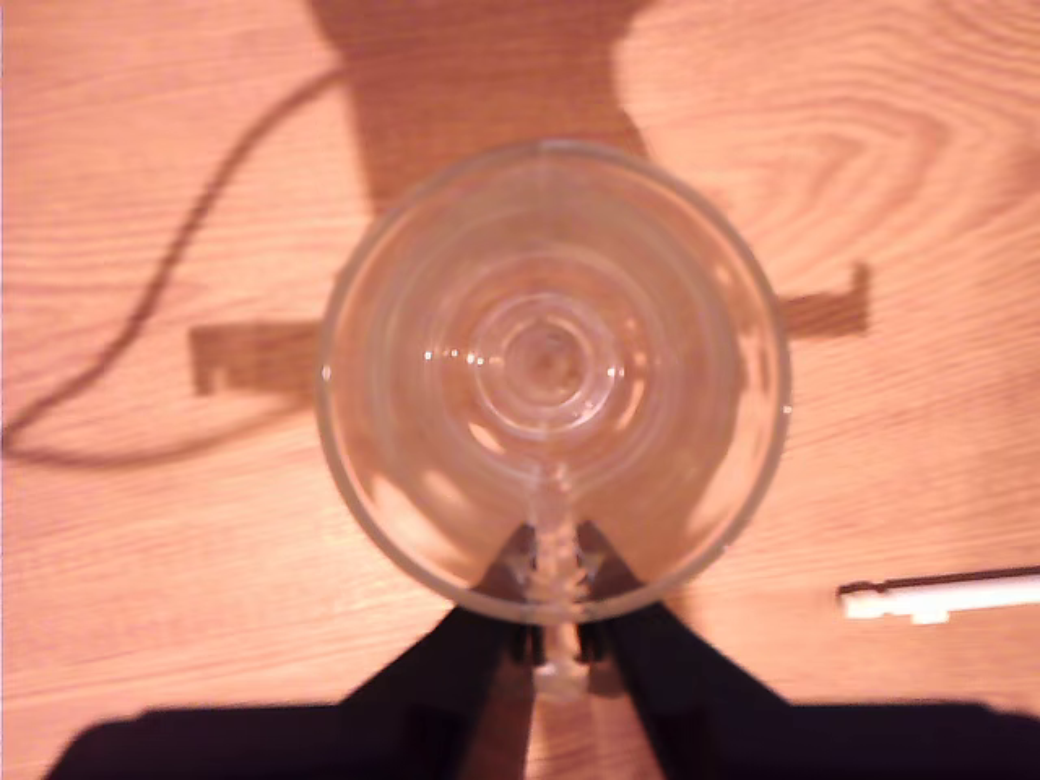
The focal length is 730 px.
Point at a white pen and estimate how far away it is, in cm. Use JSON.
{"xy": [940, 598], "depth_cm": 21.9}
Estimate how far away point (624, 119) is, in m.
0.200
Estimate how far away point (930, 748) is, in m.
0.053
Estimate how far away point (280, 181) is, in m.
0.200
